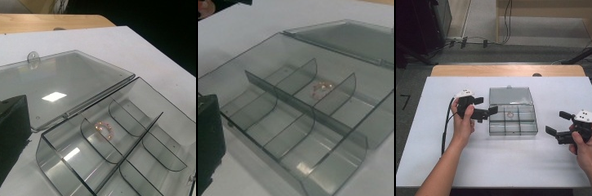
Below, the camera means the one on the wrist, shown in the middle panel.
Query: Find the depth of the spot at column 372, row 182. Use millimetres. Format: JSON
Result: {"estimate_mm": 184}
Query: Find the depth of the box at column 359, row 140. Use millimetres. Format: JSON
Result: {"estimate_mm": 180}
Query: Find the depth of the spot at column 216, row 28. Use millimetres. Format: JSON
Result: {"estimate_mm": 511}
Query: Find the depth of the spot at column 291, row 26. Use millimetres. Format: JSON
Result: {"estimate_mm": 436}
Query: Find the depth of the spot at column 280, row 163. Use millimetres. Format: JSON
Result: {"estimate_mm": 166}
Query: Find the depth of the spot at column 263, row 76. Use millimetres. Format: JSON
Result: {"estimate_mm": 330}
